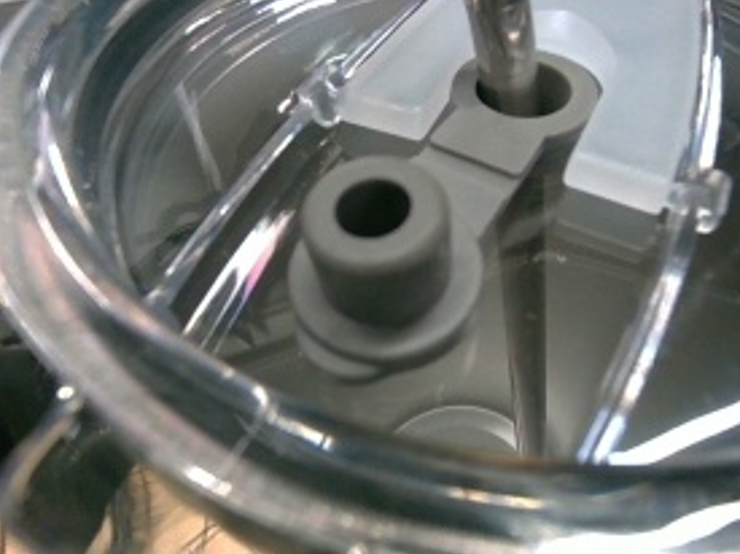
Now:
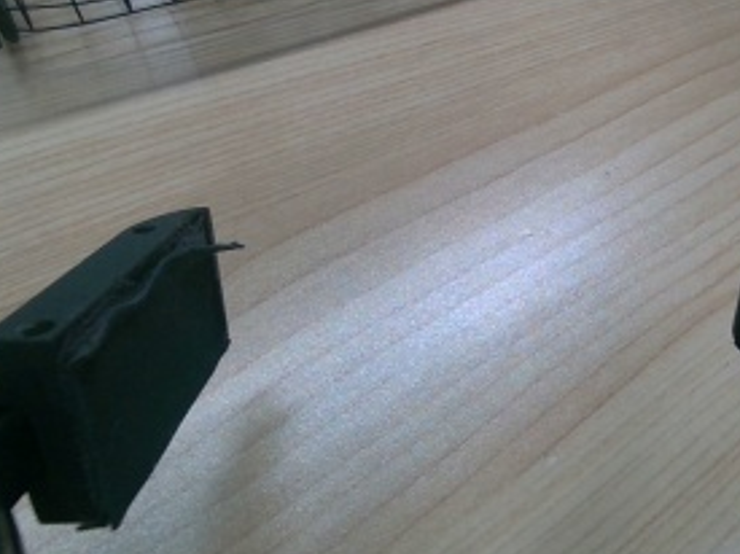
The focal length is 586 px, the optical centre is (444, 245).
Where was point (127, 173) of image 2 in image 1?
out of view
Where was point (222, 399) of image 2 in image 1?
out of view
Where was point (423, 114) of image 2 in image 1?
out of view
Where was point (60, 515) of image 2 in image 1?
on the gripper
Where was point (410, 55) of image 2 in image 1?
out of view
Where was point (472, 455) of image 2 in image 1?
out of view
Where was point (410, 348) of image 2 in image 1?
out of view
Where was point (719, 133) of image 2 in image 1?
out of view
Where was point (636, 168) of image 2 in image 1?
out of view
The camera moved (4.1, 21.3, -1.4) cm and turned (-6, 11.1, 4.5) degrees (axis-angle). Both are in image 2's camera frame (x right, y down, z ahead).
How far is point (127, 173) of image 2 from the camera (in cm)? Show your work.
Match in image 1: out of view, so can't triangulate
Estimated depth: about 14.9 cm
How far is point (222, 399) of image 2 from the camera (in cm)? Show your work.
Match in image 1: out of view, so can't triangulate
Estimated depth: about 12.4 cm
